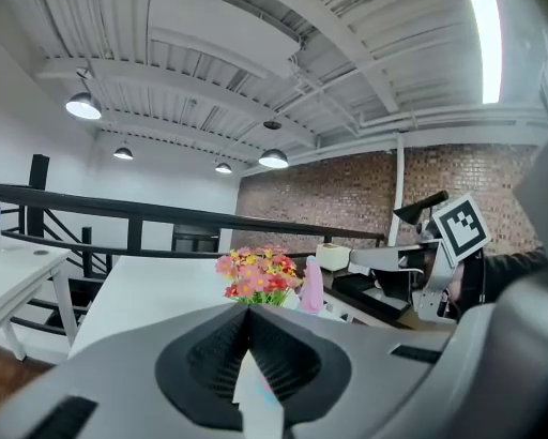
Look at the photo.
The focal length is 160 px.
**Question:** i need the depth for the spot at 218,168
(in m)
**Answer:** 4.3

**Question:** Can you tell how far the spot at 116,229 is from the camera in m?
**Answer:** 3.0

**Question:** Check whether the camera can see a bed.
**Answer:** No

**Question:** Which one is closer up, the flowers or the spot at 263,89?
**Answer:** flowers

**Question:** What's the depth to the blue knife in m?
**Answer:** No blue knife visible

